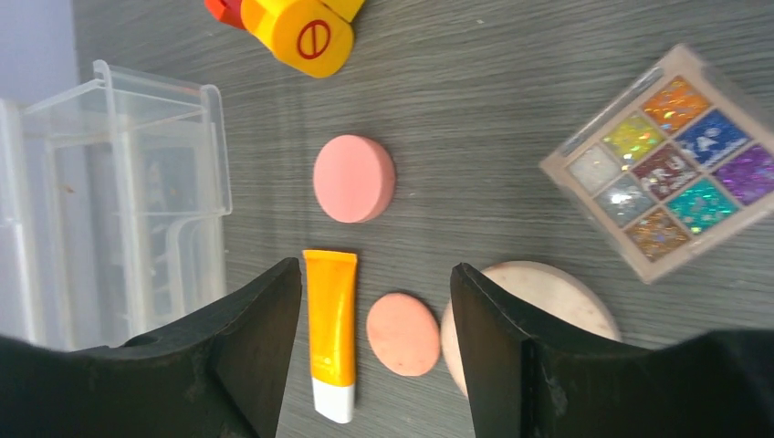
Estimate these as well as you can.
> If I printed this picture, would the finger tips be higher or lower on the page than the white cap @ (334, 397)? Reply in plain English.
In the picture, the finger tips appear higher than the white cap @ (334, 397).
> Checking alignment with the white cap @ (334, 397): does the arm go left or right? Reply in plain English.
With respect to the fingers, the white cap @ (334, 397) is located on the left.
